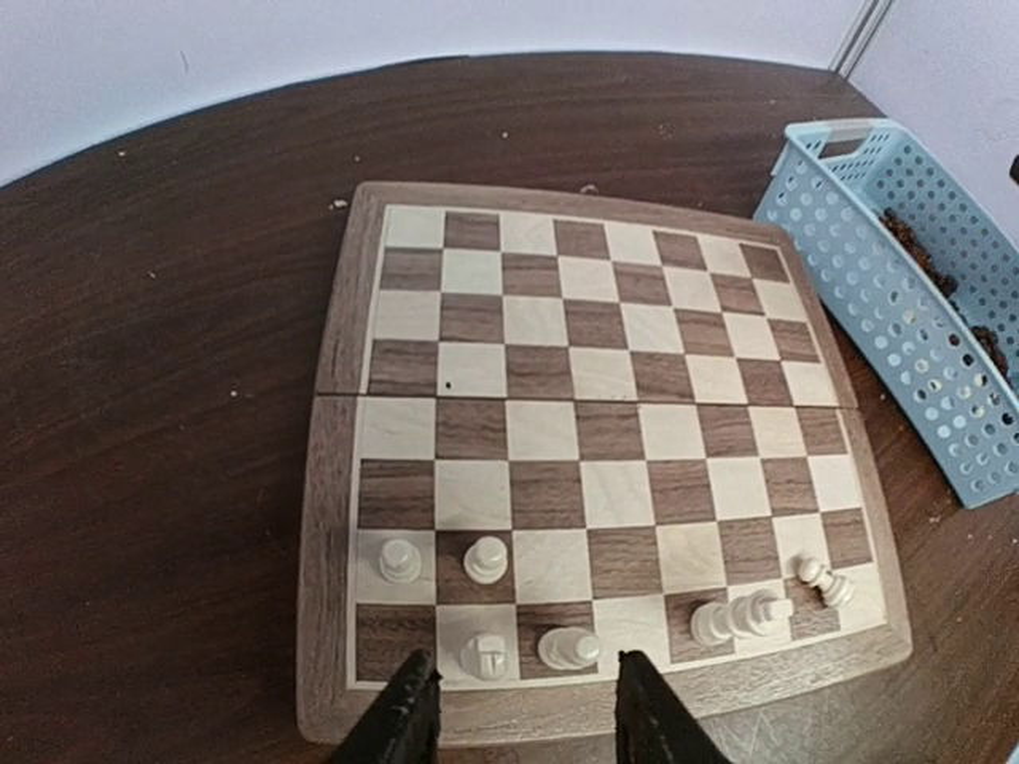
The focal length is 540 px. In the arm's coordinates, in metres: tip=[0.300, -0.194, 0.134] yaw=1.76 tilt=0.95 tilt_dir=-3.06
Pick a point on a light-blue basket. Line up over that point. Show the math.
Light-blue basket: pixel (960, 405)
Spot straight below the gripper: (487, 675)
Offset right in the picture ≈ 0.283 m
Offset up in the picture ≈ 0.127 m
Picture right, in the arm's axes = (cos(yaw), sin(yaw)) = (cos(1.76), sin(1.76)) = (-0.188, 0.982)
Picture up, in the arm's axes = (-sin(yaw), cos(yaw)) = (-0.982, -0.188)
Move = offset right × picture right + offset up × picture up = 0.283 × (-0.188, 0.982) + 0.127 × (-0.982, -0.188) = (-0.178, 0.254) m
New position = tip + move = (0.300, -0.194) + (-0.178, 0.254) = (0.122, 0.060) m
Distance to move = √((-0.178)² + 0.254²) = 0.310 m
Lined up before moving (within 0.02 m)? 0.310 ≥ 0.02, so no
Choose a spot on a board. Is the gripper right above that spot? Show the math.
Board: pixel (596, 382)
Spot straight below the gripper: (487, 675)
Offset right in the picture ≈ 0.045 m
Offset up in the picture ≈ 0.130 m
Picture right, in the arm's axes = (cos(yaw), sin(yaw)) = (cos(1.76), sin(1.76)) = (-0.188, 0.982)
Picture up, in the arm's axes = (-sin(yaw), cos(yaw)) = (-0.982, -0.188)
Move = offset right × picture right + offset up × picture up = 0.045 × (-0.188, 0.982) + 0.130 × (-0.982, -0.188) = (-0.136, 0.020) m
New position = tip + move = (0.300, -0.194) + (-0.136, 0.020) = (0.164, -0.174) m
Distance to move = √((-0.136)² + 0.020²) = 0.137 m
Lined up (within 0.02 m)? 0.137 ≥ 0.02, so no
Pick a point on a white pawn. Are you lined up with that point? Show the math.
White pawn: pixel (836, 589)
Spot straight below the gripper: (487, 675)
Offset right in the picture ≈ 0.155 m
Offset up in the picture ≈ 0.028 m
Picture right, in the arm's axes = (cos(yaw), sin(yaw)) = (cos(1.76), sin(1.76)) = (-0.188, 0.982)
Picture up, in the arm's axes = (-sin(yaw), cos(yaw)) = (-0.982, -0.188)
Move = offset right × picture right + offset up × picture up = 0.155 × (-0.188, 0.982) + 0.028 × (-0.982, -0.188) = (-0.057, 0.147) m
New position = tip + move = (0.300, -0.194) + (-0.057, 0.147) = (0.243, -0.047) m
Distance to move = √((-0.057)² + 0.147²) = 0.158 m
Lined up (within 0.02 m)? 0.158 ≥ 0.02, so no
